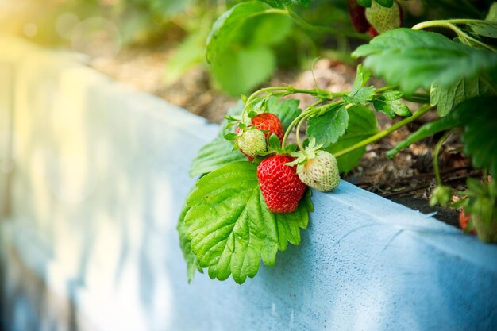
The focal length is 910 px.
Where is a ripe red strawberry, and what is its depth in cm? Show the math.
Location: (280, 184)
Endpoints: (271, 156), (289, 212)
Apparent size = √((289 - 271)² + (212 - 156)²) = 59 px
Actual size ≈ 3.3 cm
Depth = focal length × actual size / apparent size = 910 × 3.3 / 59 = 50.9 cm
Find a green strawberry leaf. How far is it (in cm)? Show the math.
Location: (237, 223)
Endpoints: (191, 193), (283, 248)
Apparent size = √((283 - 191)² + (248 - 193)²) = 107 px
Actual size ≈ 6.2 cm
Depth = focal length × actual size / apparent size = 910 × 6.2 / 107 = 52.7 cm
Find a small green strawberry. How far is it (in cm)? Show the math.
Location: (317, 167)
Endpoints: (304, 150), (334, 188)
Apparent size = √((334 - 304)² + (188 - 150)²) = 48 px
Actual size ≈ 2.7 cm
Depth = focal length × actual size / apparent size = 910 × 2.7 / 48 = 51.2 cm
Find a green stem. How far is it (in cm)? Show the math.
Location: (290, 91)
Endpoints: (247, 99), (347, 91)
Apparent size = √((347 - 247)² + (99 - 91)²) = 100 px
Actual size ≈ 5.9 cm
Depth = focal length × actual size / apparent size = 910 × 5.9 / 100 = 53.7 cm
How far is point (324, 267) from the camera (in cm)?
53.4
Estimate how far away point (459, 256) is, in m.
0.457
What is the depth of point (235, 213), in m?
0.527
